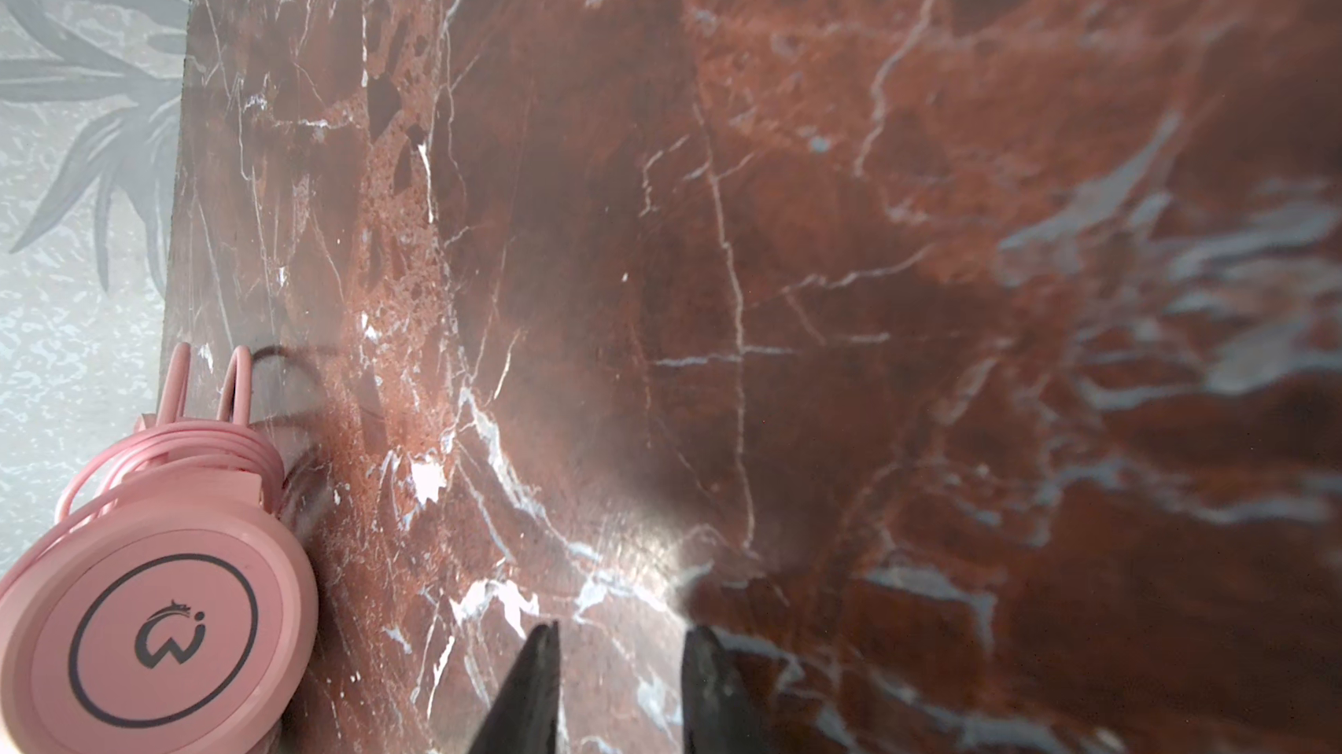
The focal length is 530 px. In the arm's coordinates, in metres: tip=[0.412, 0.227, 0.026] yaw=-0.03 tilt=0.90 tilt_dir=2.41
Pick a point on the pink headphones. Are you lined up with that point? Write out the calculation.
Pink headphones: pixel (132, 651)
Where the gripper would land, going straight down: (663, 620)
Error right in the picture ≈ -0.186 m
Error up in the picture ≈ -0.044 m
Picture right, in the arm's axes = (cos(yaw), sin(yaw)) = (cos(-0.03), sin(-0.03)) = (1.000, -0.030)
Picture up, in the arm's axes = (-sin(yaw), cos(yaw)) = (0.030, 1.000)
Move = error right · picture right + error up · picture up = -0.186 · (1.000, -0.030) + (-0.044) · (0.030, 1.000) = (-0.187, -0.038) m
Target = tip + move = (0.412, 0.227) + (-0.187, -0.038) = (0.225, 0.189) m
Length of the move = √((-0.187)² + (-0.038)²) = 0.191 m
Lined up (within 0.02 m)? 0.191 ≥ 0.02, so no
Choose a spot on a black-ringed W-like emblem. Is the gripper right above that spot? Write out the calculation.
Black-ringed W-like emblem: pixel (174, 608)
Where the gripper would land, going straight down: (663, 620)
Error right in the picture ≈ -0.188 m
Error up in the picture ≈ -0.034 m (as if seen from straight overhead; perspective puts the point's pixel above the landing spot)
Picture right, in the arm's axes = (cos(yaw), sin(yaw)) = (cos(-0.03), sin(-0.03)) = (1.000, -0.030)
Picture up, in the arm's axes = (-sin(yaw), cos(yaw)) = (0.030, 1.000)
Move = error right · picture right + error up · picture up = -0.188 · (1.000, -0.030) + (-0.034) · (0.030, 1.000) = (-0.189, -0.028) m
Target = tip + move = (0.412, 0.227) + (-0.189, -0.028) = (0.223, 0.199) m
Length of the move = √((-0.189)² + (-0.028)²) = 0.191 m
Lined up (within 0.02 m)? 0.191 ≥ 0.02, so no
